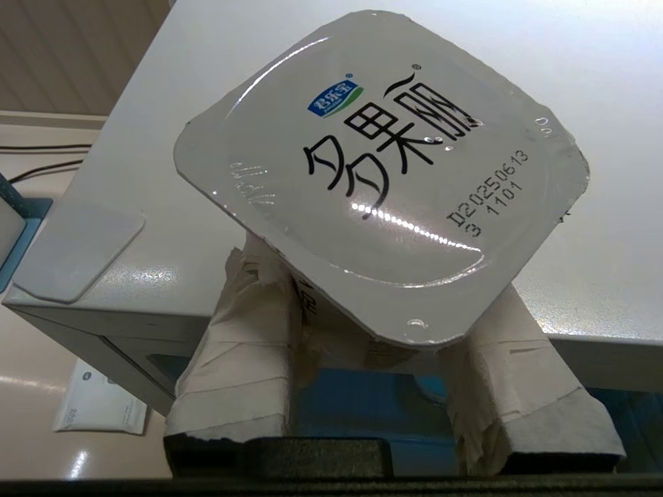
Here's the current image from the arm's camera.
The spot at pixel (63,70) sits 85.4 cm from the camera.
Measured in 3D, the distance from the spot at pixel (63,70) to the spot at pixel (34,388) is 60.4 cm.
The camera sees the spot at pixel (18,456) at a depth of 54.7 cm.
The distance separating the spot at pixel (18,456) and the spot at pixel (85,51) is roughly 67.1 cm.
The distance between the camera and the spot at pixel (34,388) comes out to 59.0 cm.
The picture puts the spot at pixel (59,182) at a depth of 78.9 cm.
